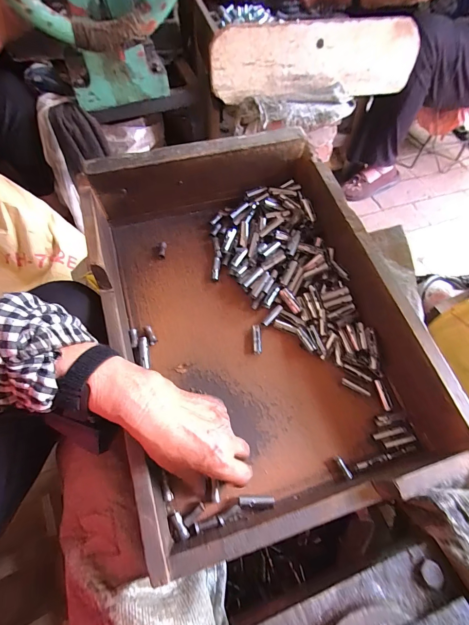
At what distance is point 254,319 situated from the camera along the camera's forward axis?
0.434 meters

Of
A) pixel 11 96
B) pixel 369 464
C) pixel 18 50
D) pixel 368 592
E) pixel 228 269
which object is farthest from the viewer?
pixel 18 50

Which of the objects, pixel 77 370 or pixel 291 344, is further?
pixel 291 344

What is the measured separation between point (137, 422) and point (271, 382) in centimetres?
17.7

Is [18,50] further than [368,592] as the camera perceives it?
Yes

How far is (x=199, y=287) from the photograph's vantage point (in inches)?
17.92

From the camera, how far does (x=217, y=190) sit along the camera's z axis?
48.1 cm

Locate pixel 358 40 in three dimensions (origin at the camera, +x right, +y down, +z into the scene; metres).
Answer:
(0.282, -0.618, 0.720)

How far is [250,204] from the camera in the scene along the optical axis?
49.1 centimetres

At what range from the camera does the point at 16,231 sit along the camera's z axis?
24.31 inches

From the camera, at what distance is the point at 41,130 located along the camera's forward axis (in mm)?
732

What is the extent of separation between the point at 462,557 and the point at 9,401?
17.25 inches

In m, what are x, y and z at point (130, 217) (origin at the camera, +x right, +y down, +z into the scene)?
(-0.158, -0.144, 0.483)

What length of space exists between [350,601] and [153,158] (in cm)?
51.2

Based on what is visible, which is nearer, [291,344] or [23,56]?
[291,344]

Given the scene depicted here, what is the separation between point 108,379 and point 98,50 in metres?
0.679

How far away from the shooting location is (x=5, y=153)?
0.818 meters

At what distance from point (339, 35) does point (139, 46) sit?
0.441 meters

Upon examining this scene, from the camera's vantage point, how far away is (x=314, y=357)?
40.7 centimetres

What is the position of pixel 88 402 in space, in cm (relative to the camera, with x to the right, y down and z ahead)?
(-13.1, 8.1, 28.6)

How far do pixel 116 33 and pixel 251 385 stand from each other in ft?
2.257

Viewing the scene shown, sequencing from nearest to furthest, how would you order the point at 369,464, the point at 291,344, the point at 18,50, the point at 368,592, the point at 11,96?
1. the point at 368,592
2. the point at 369,464
3. the point at 291,344
4. the point at 11,96
5. the point at 18,50

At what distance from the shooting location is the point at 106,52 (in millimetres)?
627
